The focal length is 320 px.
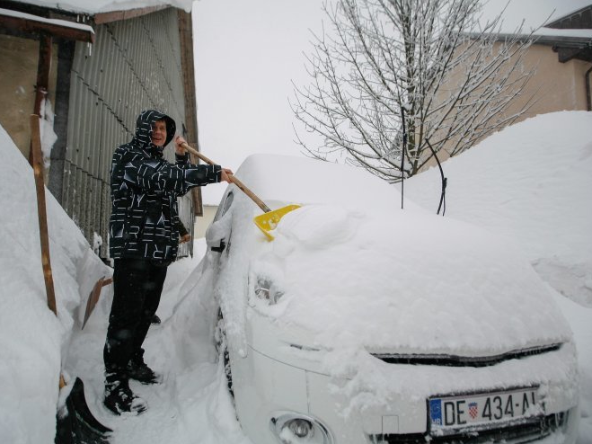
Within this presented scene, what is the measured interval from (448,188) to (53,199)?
5.51 meters

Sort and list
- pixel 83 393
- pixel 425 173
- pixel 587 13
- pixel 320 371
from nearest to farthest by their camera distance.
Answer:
1. pixel 320 371
2. pixel 83 393
3. pixel 425 173
4. pixel 587 13

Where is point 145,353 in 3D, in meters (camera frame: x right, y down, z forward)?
(-1.21, 1.06, 2.49)

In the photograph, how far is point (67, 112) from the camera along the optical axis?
11.7ft

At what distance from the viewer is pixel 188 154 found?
2817 mm

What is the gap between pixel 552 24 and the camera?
589 inches

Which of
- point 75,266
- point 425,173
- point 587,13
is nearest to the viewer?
point 75,266

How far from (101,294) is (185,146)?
162cm

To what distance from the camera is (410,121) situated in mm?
6954

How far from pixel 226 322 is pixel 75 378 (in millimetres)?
904

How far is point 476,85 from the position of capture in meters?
6.64

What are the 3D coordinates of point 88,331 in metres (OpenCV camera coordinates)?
(-1.71, 0.90, 2.54)

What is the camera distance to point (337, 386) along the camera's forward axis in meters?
1.17

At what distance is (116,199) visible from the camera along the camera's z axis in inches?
79.2

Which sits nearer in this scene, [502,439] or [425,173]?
[502,439]

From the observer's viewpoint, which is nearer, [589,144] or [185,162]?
[185,162]

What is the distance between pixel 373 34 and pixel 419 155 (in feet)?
9.13

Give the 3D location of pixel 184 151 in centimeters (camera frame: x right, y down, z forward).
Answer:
(-99, -62, 276)

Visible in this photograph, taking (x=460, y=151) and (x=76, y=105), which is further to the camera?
(x=460, y=151)

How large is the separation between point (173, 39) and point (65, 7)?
693cm

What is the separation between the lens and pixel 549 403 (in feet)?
4.42

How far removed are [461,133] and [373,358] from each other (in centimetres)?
774

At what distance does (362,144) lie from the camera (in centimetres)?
783
